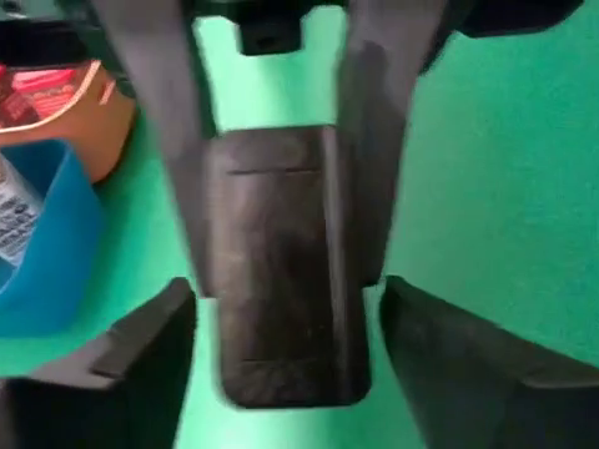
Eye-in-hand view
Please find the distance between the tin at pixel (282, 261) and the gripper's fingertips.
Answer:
roughly 35 millimetres
